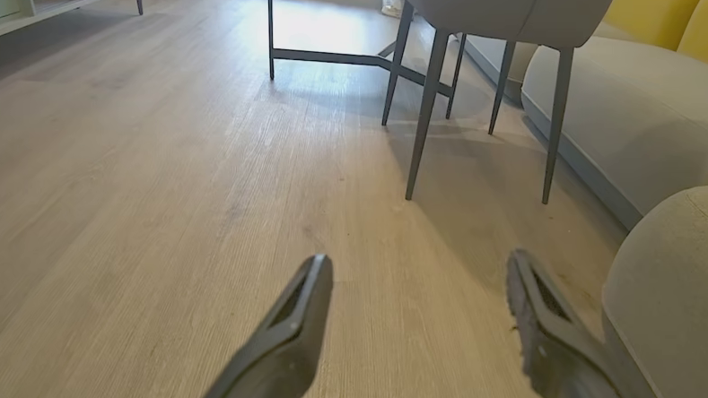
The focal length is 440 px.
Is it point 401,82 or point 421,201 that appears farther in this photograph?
point 401,82

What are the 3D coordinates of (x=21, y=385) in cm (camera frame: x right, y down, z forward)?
(-45.5, 25.9, 66.4)

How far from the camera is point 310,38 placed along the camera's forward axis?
246.9 cm

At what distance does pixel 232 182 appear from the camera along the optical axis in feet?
3.814

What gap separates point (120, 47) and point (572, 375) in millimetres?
2353

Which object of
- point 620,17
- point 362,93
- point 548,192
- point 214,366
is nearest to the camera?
point 214,366

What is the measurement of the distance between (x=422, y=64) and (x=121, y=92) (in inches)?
48.86

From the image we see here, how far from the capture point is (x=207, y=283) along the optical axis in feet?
2.784

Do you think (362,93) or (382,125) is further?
(362,93)

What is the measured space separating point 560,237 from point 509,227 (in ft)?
0.421

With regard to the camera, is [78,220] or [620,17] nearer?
[78,220]

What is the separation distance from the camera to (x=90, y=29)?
226.4 centimetres

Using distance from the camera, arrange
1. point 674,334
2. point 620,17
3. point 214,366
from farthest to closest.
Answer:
point 620,17 > point 214,366 > point 674,334

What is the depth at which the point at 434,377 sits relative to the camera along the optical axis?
0.670 m

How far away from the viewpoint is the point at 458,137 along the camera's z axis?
1503 mm

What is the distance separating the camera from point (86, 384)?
0.669m

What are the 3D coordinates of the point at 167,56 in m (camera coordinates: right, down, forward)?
(-0.774, -0.600, 2.006)

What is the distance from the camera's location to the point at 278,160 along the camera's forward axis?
4.197 ft

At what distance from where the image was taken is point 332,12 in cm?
316.2

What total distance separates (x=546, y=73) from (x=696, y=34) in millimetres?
709

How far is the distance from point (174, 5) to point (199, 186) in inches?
87.70

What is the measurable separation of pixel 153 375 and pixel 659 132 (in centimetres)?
109.5

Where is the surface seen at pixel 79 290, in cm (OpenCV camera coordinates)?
(-46.4, 15.8, 82.5)
